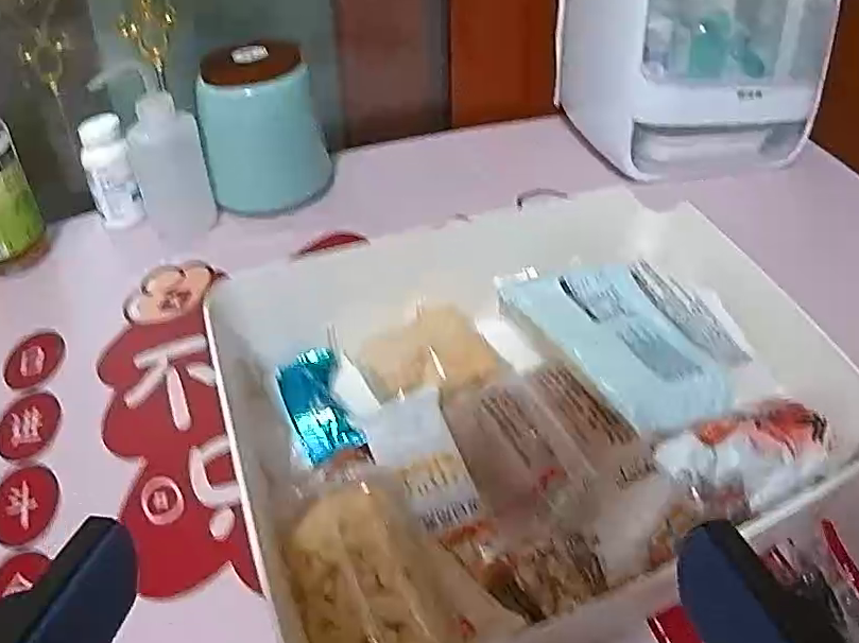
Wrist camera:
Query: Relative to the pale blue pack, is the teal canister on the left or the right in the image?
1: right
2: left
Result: 2: left
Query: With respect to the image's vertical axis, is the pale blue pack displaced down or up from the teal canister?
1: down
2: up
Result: 1: down
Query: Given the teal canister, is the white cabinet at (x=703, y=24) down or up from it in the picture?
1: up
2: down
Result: 1: up
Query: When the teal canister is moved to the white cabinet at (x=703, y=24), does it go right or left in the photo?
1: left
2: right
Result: 2: right
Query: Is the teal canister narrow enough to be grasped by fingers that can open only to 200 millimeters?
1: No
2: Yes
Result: 2: Yes
